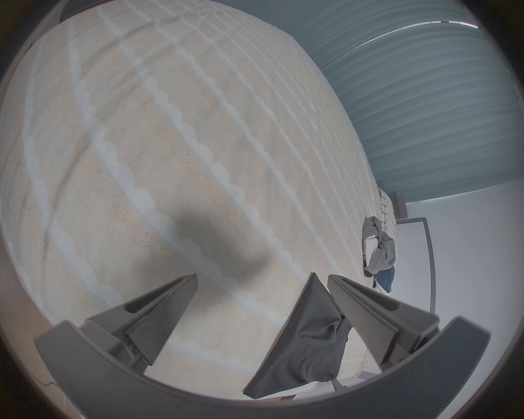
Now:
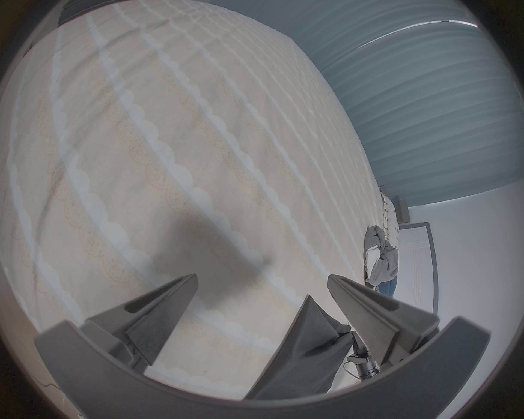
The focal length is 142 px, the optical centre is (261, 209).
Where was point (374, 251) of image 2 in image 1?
[372, 240]
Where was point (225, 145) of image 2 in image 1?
[239, 130]
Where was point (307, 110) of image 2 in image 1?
[308, 104]
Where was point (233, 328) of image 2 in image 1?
[246, 297]
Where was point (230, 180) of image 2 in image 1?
[244, 160]
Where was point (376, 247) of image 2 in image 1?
[374, 237]
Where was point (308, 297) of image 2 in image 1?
[312, 274]
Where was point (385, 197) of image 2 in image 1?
[382, 192]
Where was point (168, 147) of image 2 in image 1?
[190, 128]
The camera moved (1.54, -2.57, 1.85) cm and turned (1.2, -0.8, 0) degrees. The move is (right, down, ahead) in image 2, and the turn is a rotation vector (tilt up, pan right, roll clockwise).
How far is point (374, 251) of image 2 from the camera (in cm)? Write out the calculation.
Same point in image 1: (372, 240)
Lens distortion: too large to triangulate
Depth by eye ~ 41.7 cm
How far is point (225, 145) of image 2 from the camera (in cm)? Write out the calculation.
Same point in image 1: (239, 130)
Lens distortion: too large to triangulate
Depth by eye ~ 15.6 cm
